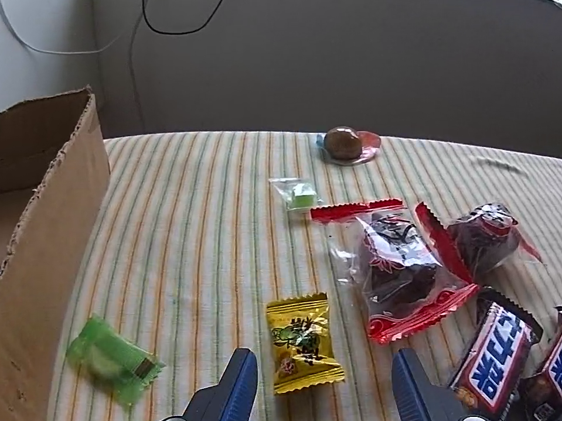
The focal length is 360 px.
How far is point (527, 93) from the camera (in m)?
0.654
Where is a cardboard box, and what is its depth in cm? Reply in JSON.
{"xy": [20, 177], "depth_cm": 18.5}
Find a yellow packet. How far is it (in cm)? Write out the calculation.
Location: (300, 336)
Endpoints: (273, 348), (330, 336)
Apparent span = sqrt((330 - 273)^2 + (348 - 336)^2) = 58 px
Actual span ≈ 2.4 cm
Distance = focal length * actual span / apparent span = 360 * 2.4 / 58 = 14.9 cm
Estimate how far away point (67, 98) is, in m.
0.163
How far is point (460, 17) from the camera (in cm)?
51.8
